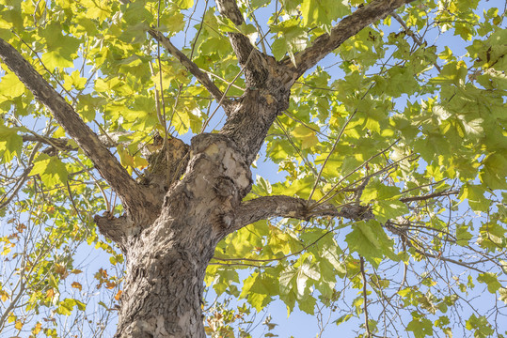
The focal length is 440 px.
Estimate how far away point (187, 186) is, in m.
1.574
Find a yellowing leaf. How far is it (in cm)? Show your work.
Pixel: (50, 170)
Edge pixels: (35, 162), (66, 179)
Apparent span = sqrt((66 - 35)**2 + (179 - 162)**2) = 35 px
Physical span ~ 14.6 cm
Distance = focal length * physical span / apparent span = 440 * 14.6 / 35 = 183.5 cm
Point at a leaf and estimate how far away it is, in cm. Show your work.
Pixel: (371, 241)
Edge pixels: (353, 228), (397, 259)
Apparent span = sqrt((397 - 353)**2 + (259 - 228)**2) = 54 px
Physical span ~ 21.2 cm
Distance = focal length * physical span / apparent span = 440 * 21.2 / 54 = 172.7 cm
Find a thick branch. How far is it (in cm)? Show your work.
Pixel: (306, 209)
Edge pixels: (236, 213), (458, 192)
Apparent span = sqrt((458 - 236)**2 + (213 - 192)**2) = 223 px
Physical span ~ 92.3 cm
Distance = focal length * physical span / apparent span = 440 * 92.3 / 223 = 182.1 cm
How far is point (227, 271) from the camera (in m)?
2.062
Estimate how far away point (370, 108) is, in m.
1.870
